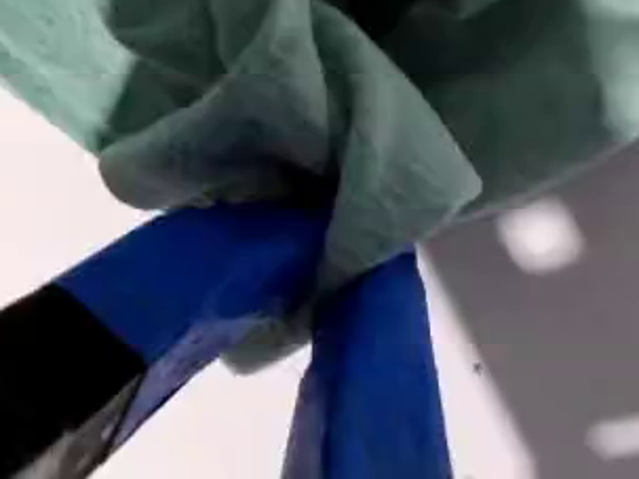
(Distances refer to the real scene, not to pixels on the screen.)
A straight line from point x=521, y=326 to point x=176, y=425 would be ten centimetres long.
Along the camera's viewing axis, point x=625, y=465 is nineteen centimetres out.
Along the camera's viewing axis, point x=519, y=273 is eighteen centimetres out.
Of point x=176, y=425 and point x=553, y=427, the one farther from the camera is point x=176, y=425.
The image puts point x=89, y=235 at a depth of twenty-four centimetres.
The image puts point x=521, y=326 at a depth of nineteen centimetres.
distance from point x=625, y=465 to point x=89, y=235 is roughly thirteen centimetres
